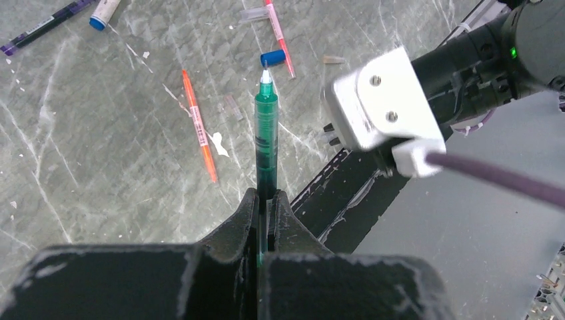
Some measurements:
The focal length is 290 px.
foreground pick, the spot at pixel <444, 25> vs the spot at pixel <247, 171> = spot at pixel <247, 171>
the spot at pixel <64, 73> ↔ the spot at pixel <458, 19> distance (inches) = 24.5
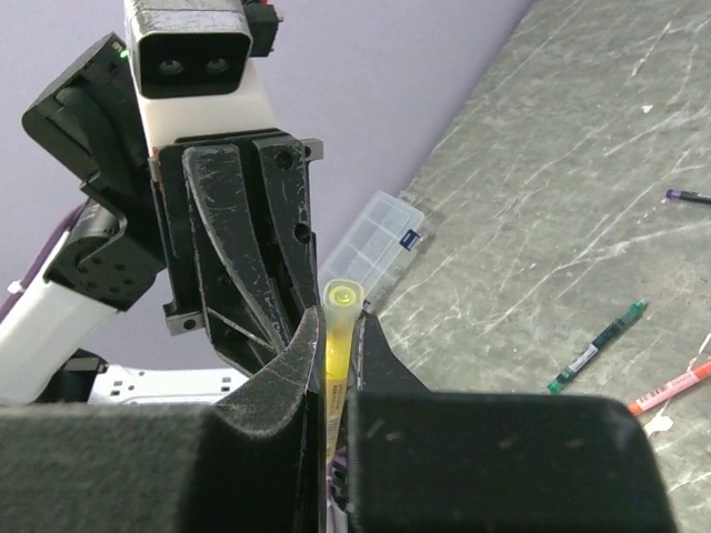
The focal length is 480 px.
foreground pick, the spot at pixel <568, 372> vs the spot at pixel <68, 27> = spot at pixel <568, 372>
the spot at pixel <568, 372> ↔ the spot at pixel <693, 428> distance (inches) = 4.2
